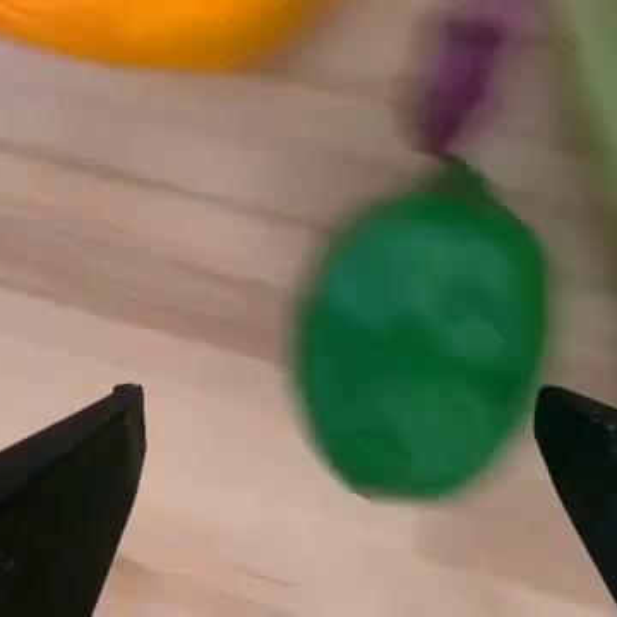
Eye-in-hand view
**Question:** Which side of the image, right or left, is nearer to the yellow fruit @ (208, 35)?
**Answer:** Left.

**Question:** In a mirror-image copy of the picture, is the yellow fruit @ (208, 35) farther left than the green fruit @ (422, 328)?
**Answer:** No.

